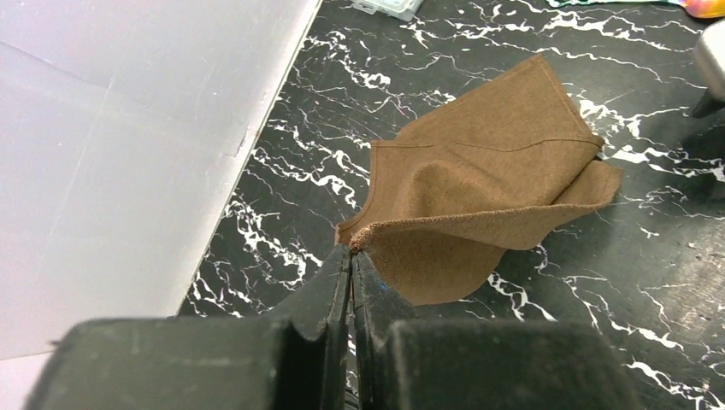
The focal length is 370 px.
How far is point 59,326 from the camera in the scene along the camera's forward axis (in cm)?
55.1

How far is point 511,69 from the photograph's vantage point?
0.464 metres

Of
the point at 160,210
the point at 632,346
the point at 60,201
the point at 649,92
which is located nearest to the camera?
the point at 632,346

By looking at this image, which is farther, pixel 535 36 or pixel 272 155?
pixel 272 155

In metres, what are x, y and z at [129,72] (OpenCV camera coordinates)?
(-0.302, -0.182, 0.488)

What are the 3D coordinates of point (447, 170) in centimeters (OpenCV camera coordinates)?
(11.6, -4.8, 46.6)

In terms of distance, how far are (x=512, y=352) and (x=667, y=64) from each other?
0.506m

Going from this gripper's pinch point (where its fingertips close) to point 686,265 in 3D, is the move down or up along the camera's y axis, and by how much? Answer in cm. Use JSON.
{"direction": "down", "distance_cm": 3.8}

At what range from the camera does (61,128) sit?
1.495ft

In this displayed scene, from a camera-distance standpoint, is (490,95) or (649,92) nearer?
(649,92)

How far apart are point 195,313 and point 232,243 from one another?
0.499ft

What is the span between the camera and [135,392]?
29mm

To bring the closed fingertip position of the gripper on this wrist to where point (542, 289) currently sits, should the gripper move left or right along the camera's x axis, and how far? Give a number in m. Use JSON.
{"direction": "right", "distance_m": 0.213}

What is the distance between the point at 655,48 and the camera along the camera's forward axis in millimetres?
396

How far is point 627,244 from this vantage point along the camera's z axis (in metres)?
0.382

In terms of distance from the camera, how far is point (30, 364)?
0.519 meters

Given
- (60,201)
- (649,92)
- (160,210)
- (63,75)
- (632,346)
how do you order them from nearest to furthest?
(632,346)
(649,92)
(63,75)
(60,201)
(160,210)

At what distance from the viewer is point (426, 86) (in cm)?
52.1

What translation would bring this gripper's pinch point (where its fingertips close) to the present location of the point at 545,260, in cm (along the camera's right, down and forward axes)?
(21.8, 4.1, 26.7)

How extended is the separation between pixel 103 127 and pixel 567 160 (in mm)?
580

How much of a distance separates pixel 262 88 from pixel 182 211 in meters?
0.258

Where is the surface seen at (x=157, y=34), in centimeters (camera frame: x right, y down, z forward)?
(-26.8, -23.6, 49.5)

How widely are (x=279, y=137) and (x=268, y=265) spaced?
21.9cm

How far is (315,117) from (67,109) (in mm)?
332

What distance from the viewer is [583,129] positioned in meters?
0.411

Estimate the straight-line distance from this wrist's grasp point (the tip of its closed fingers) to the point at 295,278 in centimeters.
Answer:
44.9

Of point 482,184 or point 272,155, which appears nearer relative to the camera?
point 482,184
